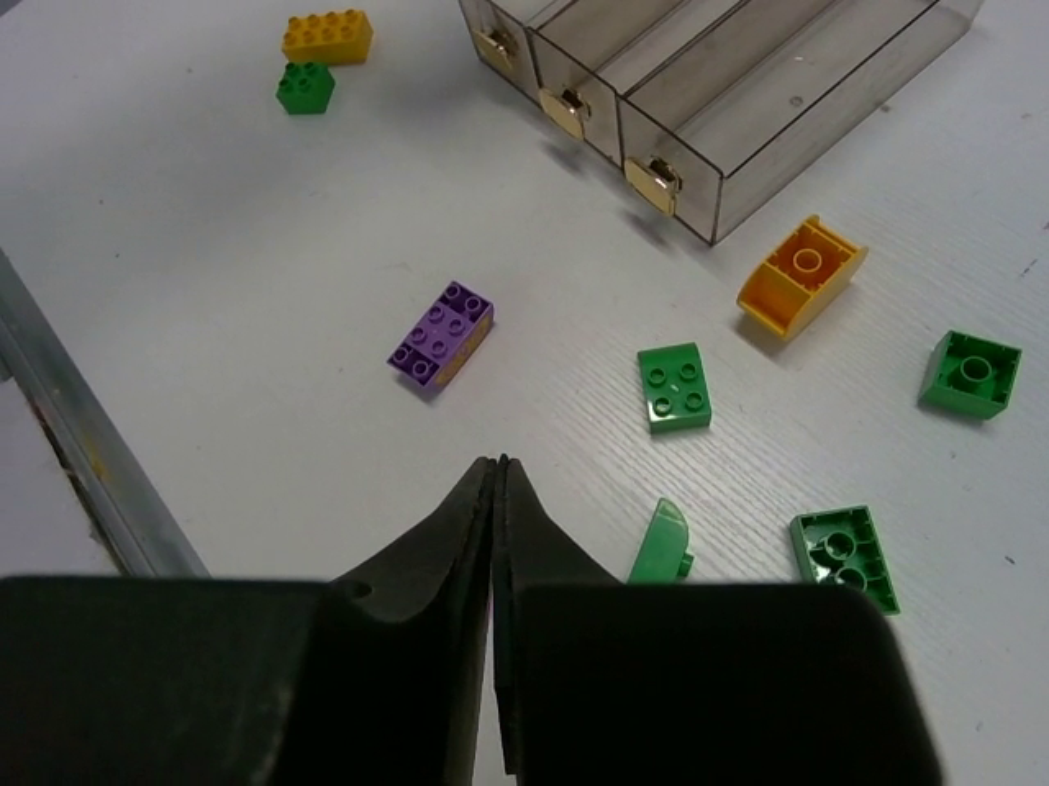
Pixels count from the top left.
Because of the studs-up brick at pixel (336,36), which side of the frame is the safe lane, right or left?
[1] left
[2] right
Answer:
2
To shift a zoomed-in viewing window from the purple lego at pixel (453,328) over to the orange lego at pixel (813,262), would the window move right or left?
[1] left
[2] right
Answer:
2
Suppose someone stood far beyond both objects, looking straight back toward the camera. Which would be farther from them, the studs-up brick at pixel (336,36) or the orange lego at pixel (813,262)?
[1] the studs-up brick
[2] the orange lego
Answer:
2
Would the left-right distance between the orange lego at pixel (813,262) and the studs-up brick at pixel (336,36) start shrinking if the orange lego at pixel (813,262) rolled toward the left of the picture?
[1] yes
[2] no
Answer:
1
